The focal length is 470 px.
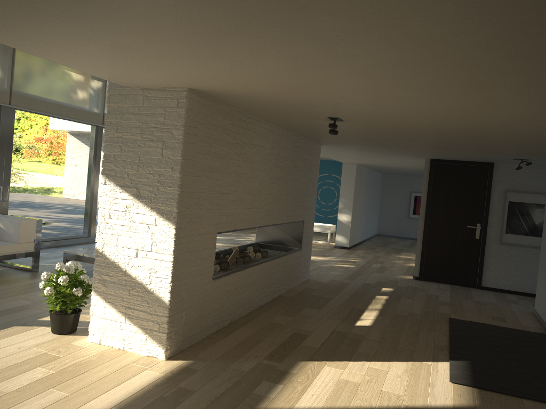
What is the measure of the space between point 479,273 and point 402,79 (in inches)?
221

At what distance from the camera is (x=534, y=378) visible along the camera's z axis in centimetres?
366

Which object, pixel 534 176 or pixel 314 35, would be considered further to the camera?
pixel 534 176

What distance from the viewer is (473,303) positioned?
20.4ft

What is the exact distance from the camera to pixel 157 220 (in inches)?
134

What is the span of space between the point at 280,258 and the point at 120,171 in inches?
101

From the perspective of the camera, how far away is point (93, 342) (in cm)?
361

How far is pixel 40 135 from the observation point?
283 inches

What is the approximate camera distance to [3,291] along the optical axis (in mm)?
4792

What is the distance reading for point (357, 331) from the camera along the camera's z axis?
14.8 ft

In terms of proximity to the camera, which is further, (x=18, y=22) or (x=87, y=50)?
(x=87, y=50)

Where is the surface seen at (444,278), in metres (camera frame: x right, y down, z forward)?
(2.71, 1.26, 7.46)

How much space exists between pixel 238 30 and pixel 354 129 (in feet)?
9.82

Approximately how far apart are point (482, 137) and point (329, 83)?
2421 mm

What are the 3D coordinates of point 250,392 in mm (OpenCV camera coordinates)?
(-144, 1232, 3002)

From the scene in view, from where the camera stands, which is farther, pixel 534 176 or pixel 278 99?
pixel 534 176

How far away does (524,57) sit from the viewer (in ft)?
6.48

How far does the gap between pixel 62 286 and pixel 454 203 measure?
5869 millimetres

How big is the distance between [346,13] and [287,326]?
3.38 metres

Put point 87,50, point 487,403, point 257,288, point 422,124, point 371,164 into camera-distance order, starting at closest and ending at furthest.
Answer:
point 87,50, point 487,403, point 422,124, point 257,288, point 371,164

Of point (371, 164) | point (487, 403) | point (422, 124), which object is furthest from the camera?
point (371, 164)

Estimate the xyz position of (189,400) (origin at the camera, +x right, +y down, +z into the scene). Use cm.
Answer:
(-50, 121, 282)

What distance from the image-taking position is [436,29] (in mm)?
1738
